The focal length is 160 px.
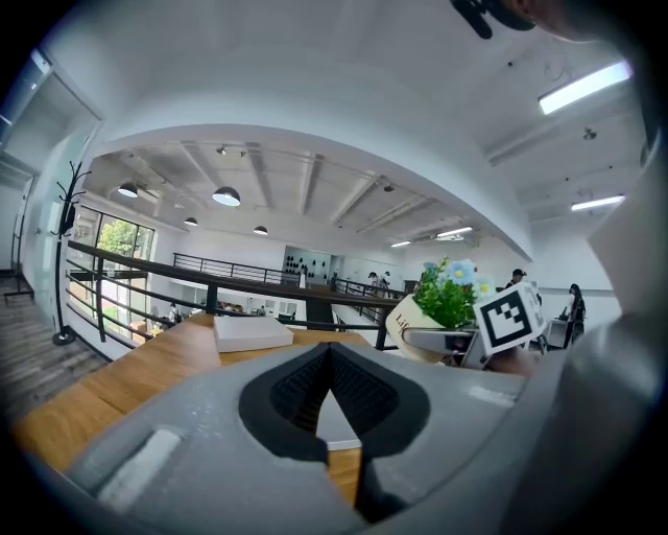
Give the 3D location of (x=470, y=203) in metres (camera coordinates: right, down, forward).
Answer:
(1.745, -0.779, 1.522)

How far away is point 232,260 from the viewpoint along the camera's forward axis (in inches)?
258.16

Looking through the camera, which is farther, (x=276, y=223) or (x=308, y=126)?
(x=276, y=223)

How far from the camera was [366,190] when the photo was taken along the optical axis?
4.431 metres

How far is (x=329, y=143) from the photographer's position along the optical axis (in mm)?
1143

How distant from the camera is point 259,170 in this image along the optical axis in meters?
4.053

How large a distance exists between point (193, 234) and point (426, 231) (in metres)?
10.252

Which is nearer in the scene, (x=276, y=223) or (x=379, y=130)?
(x=379, y=130)

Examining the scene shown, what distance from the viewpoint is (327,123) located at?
1101 millimetres

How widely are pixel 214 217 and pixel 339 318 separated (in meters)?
7.133

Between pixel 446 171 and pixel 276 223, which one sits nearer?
pixel 446 171

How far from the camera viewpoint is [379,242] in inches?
313.32

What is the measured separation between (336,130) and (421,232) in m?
6.048

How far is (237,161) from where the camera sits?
3518 millimetres

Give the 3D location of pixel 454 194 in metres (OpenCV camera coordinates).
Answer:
(1.407, -0.803, 1.438)

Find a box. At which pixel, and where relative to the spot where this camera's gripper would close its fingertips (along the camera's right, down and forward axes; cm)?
[254,332], offset (-34.2, 24.1, 50.6)

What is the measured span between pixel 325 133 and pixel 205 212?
7715 millimetres

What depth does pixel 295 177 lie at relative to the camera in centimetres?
442.7
